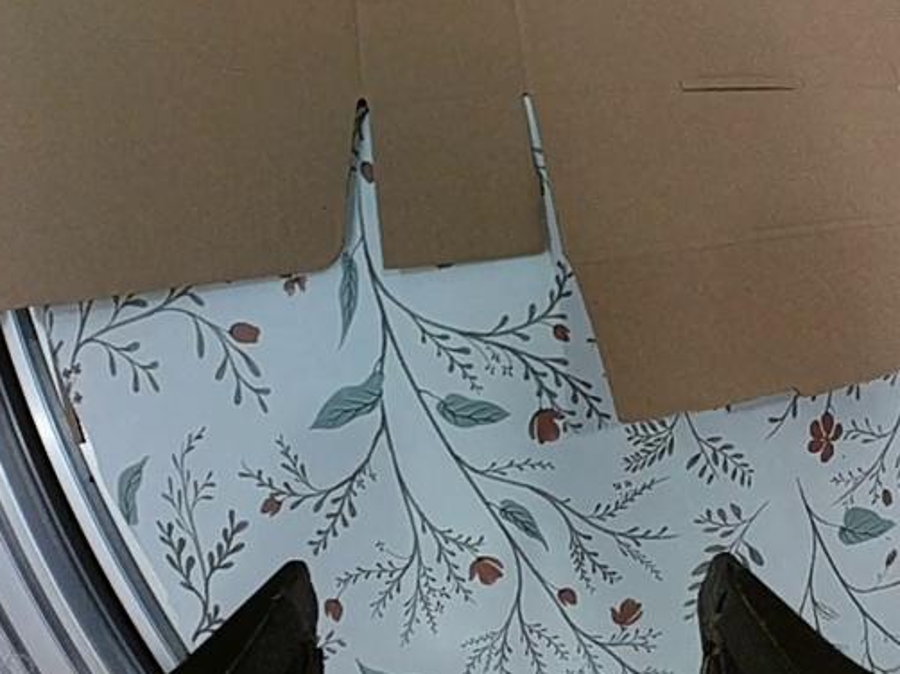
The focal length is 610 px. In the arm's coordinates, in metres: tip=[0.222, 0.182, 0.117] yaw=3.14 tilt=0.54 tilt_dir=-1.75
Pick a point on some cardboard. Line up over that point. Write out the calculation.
Cardboard: at (162, 29)
Spot straight below the gripper: (472, 466)
Gap right in the picture: about -0.120 m
Gap up in the picture: about 0.165 m
Picture right, in the arm's axes = (cos(yaw), sin(yaw)) = (cos(3.14), sin(3.14)) = (-1.000, 0.002)
Picture up, in the arm's axes = (-sin(yaw), cos(yaw)) = (-0.002, -1.000)
Move = gap right * picture right + gap up * picture up = -0.120 * (-1.000, 0.002) + 0.165 * (-0.002, -1.000) = (0.120, -0.165) m
New position = tip + move = (0.222, 0.182) + (0.120, -0.165) = (0.342, 0.017) m
Distance to move = sqrt(0.120^2 + (-0.165)^2) = 0.204 m
Lined up already (within 0.02 m)? 0.204 >= 0.02, so no
